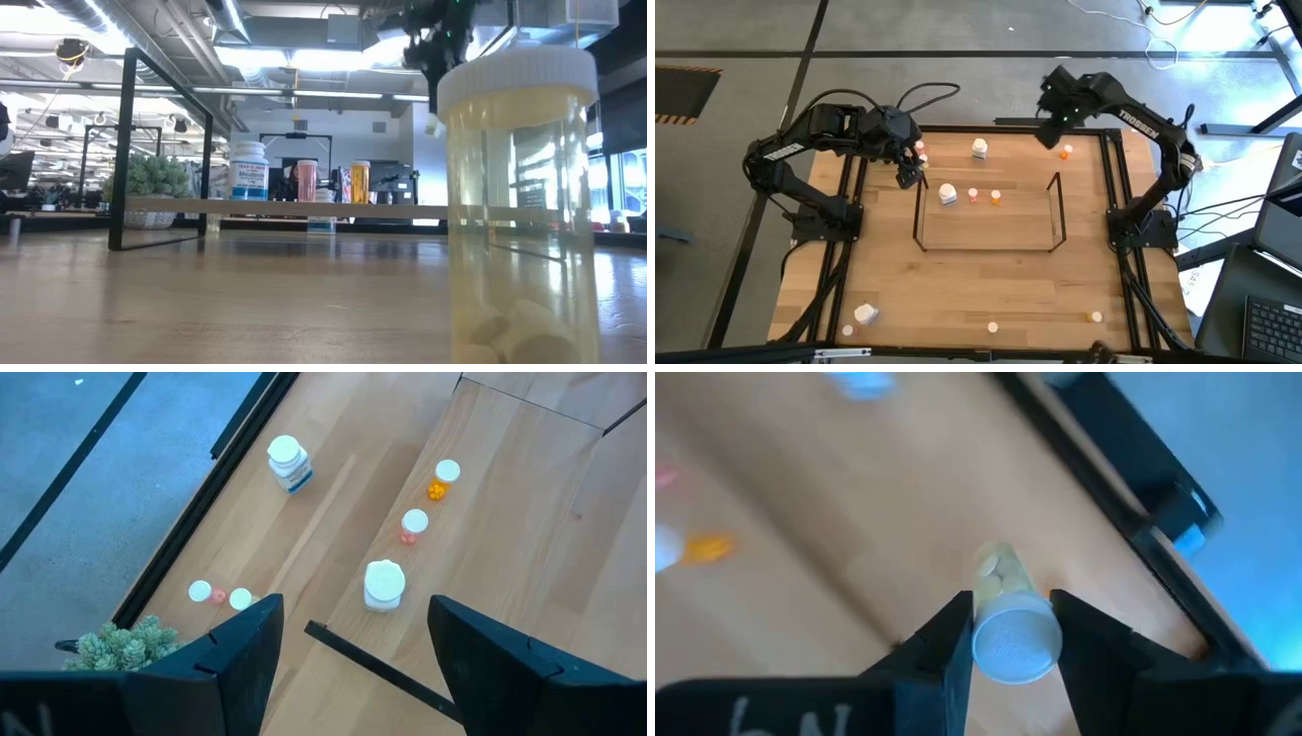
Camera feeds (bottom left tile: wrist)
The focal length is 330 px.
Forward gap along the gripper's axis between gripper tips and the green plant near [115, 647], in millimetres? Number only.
192
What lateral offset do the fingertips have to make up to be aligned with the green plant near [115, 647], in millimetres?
left 233
